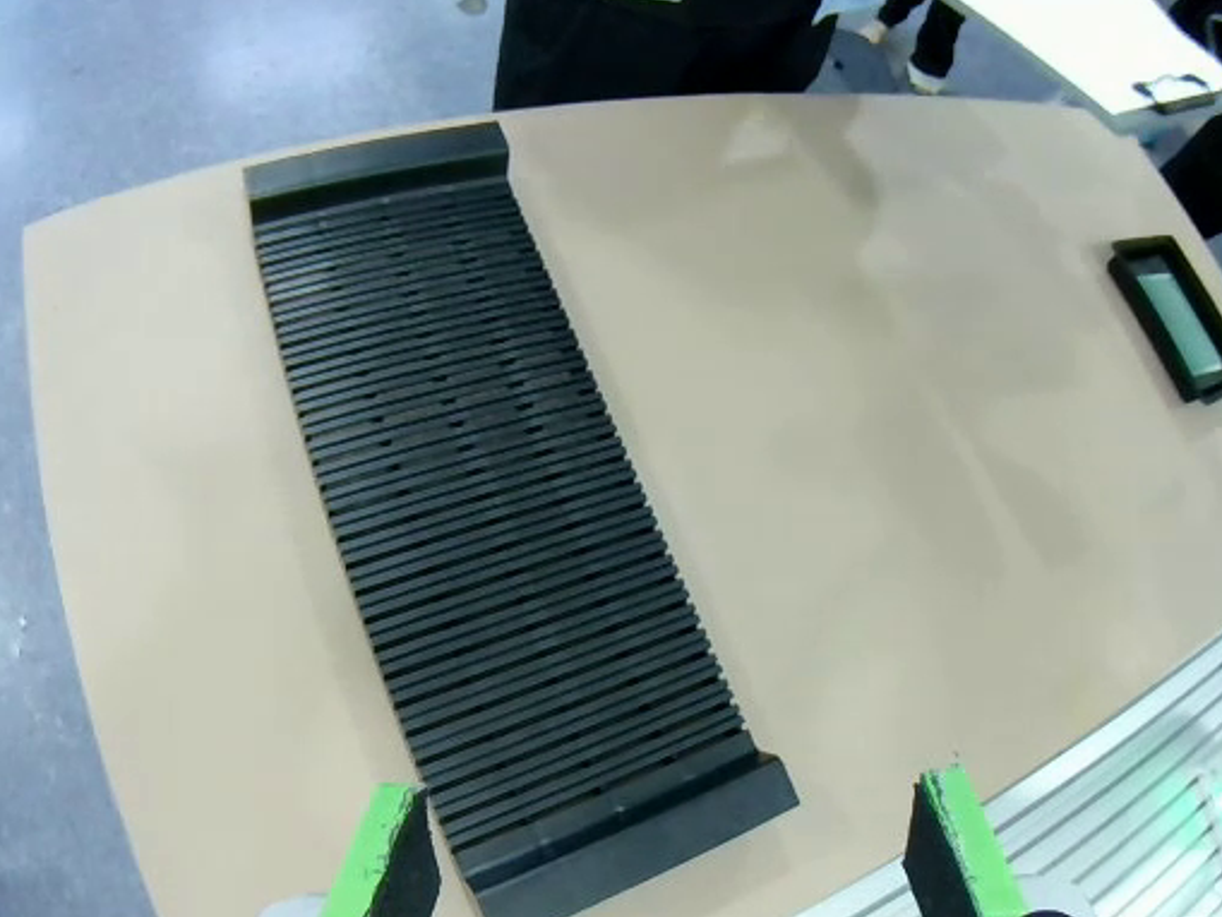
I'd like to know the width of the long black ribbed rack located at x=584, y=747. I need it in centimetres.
17.4 cm
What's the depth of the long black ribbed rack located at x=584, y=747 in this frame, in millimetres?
451 mm
